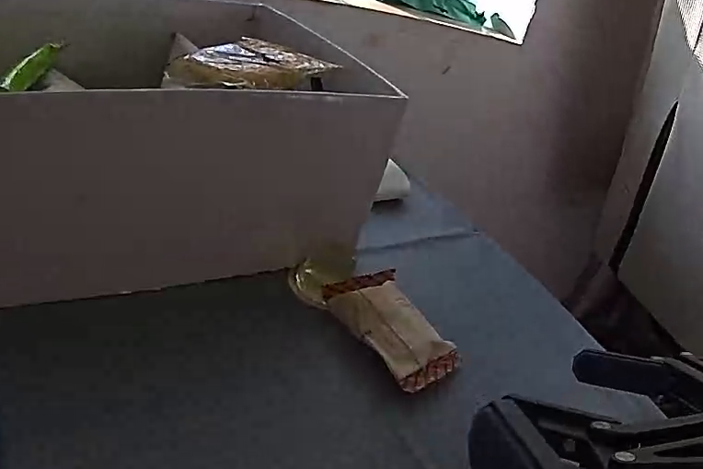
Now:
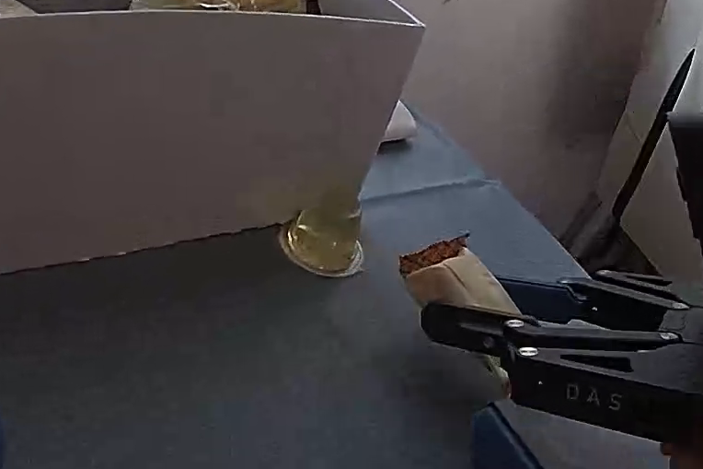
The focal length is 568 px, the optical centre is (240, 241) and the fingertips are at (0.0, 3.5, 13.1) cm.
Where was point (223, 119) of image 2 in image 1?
[240, 178]
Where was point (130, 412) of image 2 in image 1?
[166, 415]
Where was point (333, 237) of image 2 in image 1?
[333, 280]
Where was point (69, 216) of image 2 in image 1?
[115, 255]
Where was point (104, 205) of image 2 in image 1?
[144, 247]
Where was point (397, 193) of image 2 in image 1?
[390, 245]
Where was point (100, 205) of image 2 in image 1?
[141, 246]
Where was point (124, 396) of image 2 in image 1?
[161, 403]
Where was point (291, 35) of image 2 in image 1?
[297, 110]
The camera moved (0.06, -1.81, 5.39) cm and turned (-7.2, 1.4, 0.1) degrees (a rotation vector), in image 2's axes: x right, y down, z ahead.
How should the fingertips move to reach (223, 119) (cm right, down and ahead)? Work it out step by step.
Match in image 1: (240, 178)
Lens distortion: too large to triangulate
Depth ≈ 23.5 cm
Right of the camera ≈ -0.7 cm
Down from the camera ≈ -5.2 cm
Offset = (right, down, depth) − fingertips = (-0.7, -5.2, 23.5) − (0.0, 3.5, 13.1) = (-0.7, -8.7, 10.4) cm
Is that point where the fingertips would close? no
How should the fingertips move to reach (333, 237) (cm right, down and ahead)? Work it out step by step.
Match in image 1: (333, 280)
Lens distortion: small
Corrected for the turn = (333, 280) rotated by (7.2, -1.4, -0.1) degrees = (319, 208)
Disparity in y = 208 − 237 = -29 px
Pixels from centre = 208 − 241 = -33 px
Depth = (focal length × move down − pixels from centre × move ahead) / disparity = (568 × (-1.81) − (-33) × 5.39) / (-29) = (-1028.08 − (-177.87)) / (-29) = -850.21 / (-29) = 29.3 cm
Right of the camera = (x − centre x) × depth / focal length = (333 − 240) × 29.3 / 568 = 4.8 cm
Down from the camera = (y − centre y) × depth / focal length = (237 − 241) × 29.3 / 568 = -0.2 cm
Offset = (right, down, depth) − fingertips = (4.8, -0.2, 29.3) − (0.0, 3.5, 13.1) = (4.8, -3.7, 16.2) cm
Is that point where the fingertips would close? no
